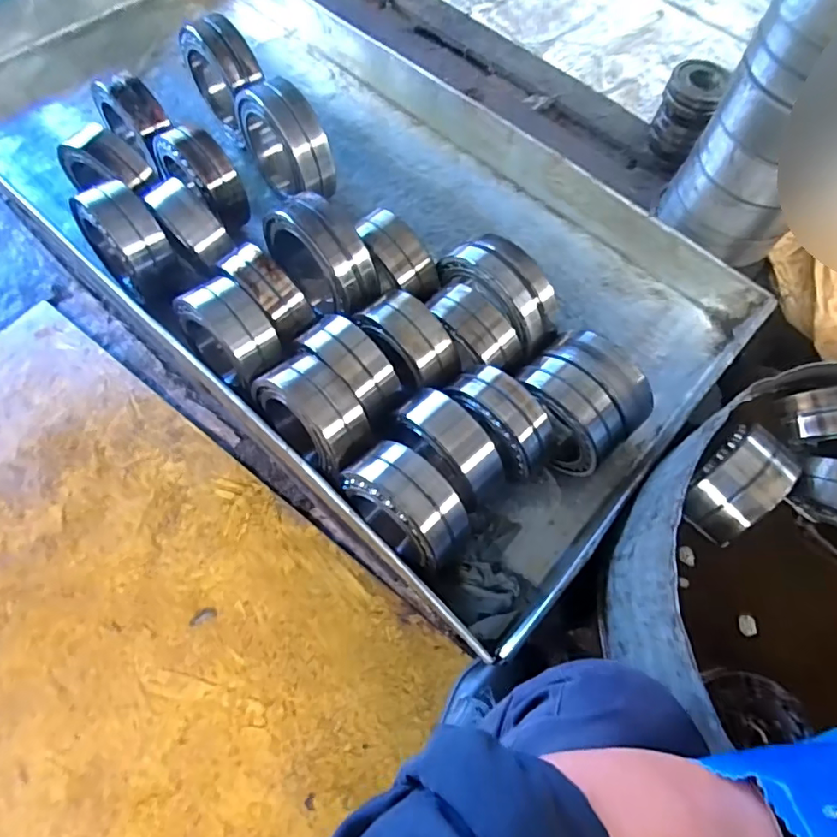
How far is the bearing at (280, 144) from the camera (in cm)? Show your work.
Opposite edges: (264, 79), (326, 198)
True size ≈ 22.5 cm
Size in pixels = sqrt((326 - 264)^2 + (198 - 79)^2) = 134 px
Focal length ≈ 530 px
Depth = focal length * true size / size in pixels = 530 * 22.5 / 134 = 89.0 cm
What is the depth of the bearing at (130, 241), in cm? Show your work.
Opposite edges: (91, 187), (163, 294)
True size ≈ 18.9 cm
Size in pixels = sqrt((163 - 91)^2 + (294 - 187)^2) = 129 px
Depth = focal length * true size / size in pixels = 530 * 18.9 / 129 = 77.7 cm
